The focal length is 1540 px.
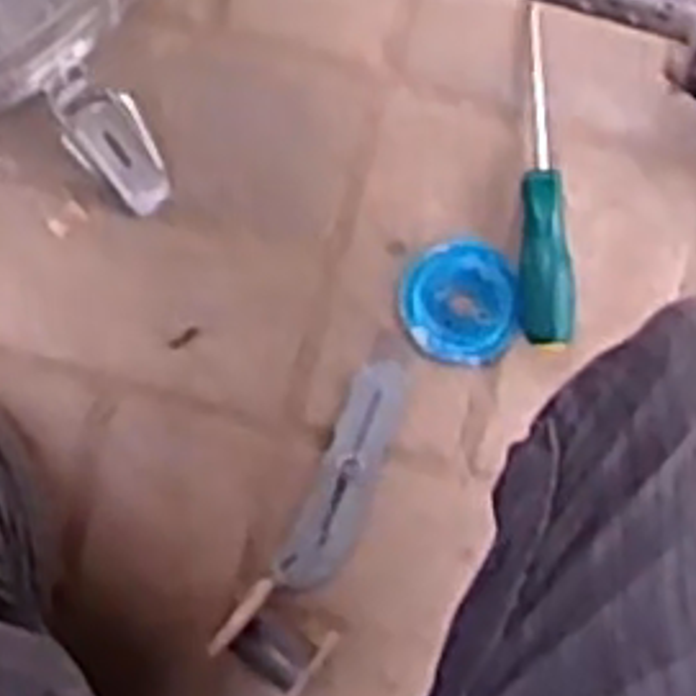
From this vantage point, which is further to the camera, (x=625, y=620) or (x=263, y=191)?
(x=263, y=191)

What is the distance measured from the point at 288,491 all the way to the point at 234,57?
241mm

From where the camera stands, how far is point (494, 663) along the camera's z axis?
0.59 m

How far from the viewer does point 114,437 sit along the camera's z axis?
84.6 centimetres

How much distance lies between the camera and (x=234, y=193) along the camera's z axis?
2.792 ft

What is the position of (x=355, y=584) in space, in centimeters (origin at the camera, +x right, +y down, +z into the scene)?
(0.4, 13.1, 85.9)

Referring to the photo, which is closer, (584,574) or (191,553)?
(584,574)

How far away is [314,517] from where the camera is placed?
85.5 centimetres

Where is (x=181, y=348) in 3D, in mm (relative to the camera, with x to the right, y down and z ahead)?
(-93, 0, 850)

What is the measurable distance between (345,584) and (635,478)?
275 millimetres

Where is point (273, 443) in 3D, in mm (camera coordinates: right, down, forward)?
(-42, 53, 856)

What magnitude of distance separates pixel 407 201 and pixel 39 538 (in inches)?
10.86

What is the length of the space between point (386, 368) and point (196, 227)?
131mm

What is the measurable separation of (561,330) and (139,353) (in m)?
0.23

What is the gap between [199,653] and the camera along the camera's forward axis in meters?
0.85

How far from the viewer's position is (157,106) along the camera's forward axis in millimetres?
838

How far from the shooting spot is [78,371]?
844 mm

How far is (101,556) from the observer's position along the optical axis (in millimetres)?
846

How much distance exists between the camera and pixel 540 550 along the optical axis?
0.62m

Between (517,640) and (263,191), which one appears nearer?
(517,640)

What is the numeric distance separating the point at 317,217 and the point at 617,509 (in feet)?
0.99
